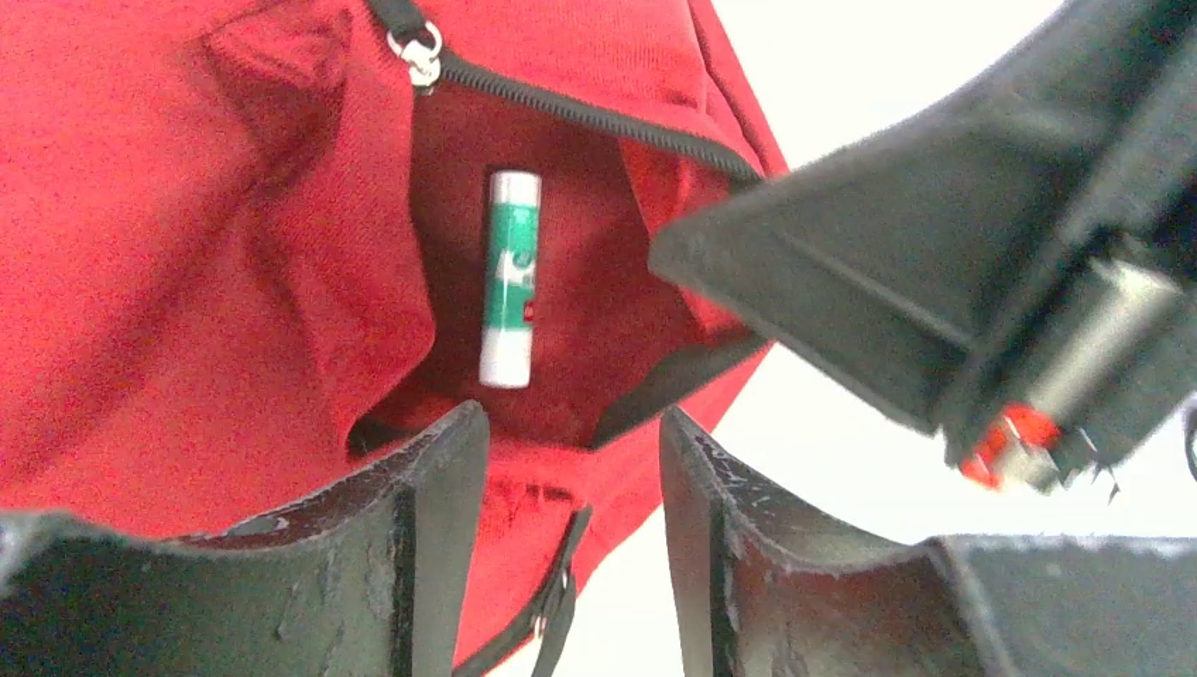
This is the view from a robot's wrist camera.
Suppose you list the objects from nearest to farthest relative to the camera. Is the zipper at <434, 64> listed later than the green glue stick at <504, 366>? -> No
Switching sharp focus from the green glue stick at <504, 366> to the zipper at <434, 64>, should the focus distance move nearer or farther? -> Nearer
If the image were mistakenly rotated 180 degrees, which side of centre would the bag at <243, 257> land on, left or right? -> Right
